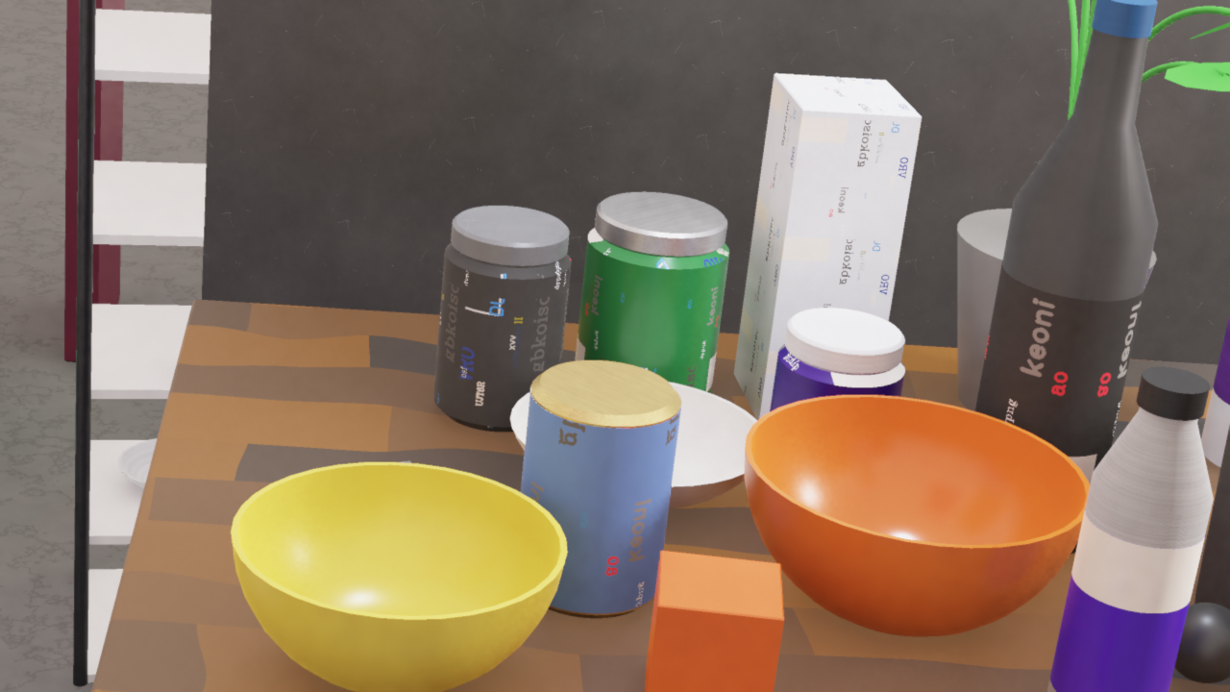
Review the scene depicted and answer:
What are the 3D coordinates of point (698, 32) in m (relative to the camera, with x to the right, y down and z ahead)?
(0.060, -0.227, 1.550)

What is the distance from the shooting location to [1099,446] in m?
1.152

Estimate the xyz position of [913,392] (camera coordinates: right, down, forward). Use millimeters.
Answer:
(190, 30, 1363)

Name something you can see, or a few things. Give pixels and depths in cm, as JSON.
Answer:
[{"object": "jar", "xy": [654, 286], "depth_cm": 124.2}, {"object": "box", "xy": [824, 212], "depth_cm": 124.4}]

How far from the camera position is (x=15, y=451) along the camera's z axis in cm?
296.1

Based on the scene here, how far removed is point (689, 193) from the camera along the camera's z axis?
1.597 metres

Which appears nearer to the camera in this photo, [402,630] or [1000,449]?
[402,630]

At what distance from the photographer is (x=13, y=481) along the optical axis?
287.6 centimetres

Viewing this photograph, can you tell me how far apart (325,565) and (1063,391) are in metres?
0.398

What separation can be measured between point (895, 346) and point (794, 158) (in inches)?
5.21

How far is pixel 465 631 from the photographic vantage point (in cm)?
91.7

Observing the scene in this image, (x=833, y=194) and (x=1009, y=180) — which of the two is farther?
(x=1009, y=180)

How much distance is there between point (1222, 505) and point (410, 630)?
439 mm

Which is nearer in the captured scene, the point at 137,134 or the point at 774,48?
the point at 774,48

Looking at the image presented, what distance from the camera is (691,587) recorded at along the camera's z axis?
964 mm

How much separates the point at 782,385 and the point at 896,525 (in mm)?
102

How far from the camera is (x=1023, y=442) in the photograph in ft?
3.701

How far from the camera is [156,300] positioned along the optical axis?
352.4 cm
